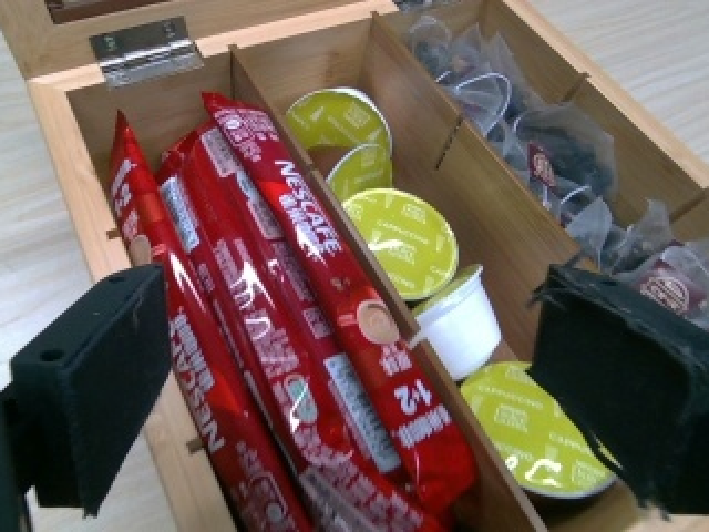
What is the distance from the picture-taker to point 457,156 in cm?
20.5

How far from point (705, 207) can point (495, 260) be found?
0.08m

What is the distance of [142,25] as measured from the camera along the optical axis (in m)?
0.18

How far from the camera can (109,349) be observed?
0.07 meters

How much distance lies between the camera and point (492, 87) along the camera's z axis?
0.22 m

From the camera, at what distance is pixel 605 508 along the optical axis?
0.15m

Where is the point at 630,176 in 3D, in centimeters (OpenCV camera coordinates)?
(11.8, -3.9, 21.7)

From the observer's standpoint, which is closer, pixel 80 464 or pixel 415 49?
pixel 80 464

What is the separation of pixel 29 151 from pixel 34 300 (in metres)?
0.09

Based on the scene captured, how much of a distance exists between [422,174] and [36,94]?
162 millimetres

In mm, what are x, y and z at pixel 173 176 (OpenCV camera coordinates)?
(-62, -31, 159)

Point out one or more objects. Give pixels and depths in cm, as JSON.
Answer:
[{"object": "white cup", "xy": [461, 322], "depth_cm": 17.5}]

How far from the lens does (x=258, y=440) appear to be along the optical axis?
0.12 metres

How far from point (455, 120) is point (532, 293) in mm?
75

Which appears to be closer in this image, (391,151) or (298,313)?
(298,313)

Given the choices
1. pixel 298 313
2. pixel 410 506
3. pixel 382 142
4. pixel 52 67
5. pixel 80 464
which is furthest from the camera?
pixel 382 142

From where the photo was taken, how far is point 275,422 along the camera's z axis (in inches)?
4.79

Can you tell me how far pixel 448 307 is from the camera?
17.2 centimetres
